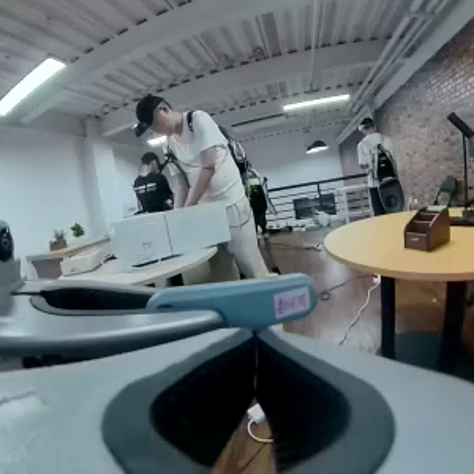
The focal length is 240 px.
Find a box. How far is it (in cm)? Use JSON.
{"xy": [199, 226], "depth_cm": 136.3}
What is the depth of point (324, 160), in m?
5.126
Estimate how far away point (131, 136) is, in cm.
500.5
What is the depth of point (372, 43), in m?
2.987
